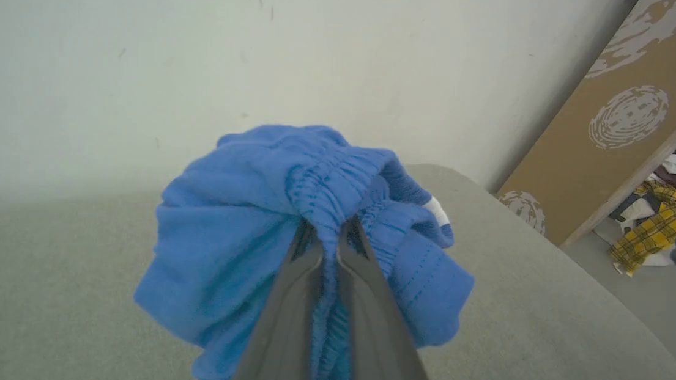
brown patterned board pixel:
x=636, y=112
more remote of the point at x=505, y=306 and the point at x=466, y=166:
The point at x=466, y=166.
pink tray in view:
N.
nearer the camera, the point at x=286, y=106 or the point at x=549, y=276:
The point at x=549, y=276.
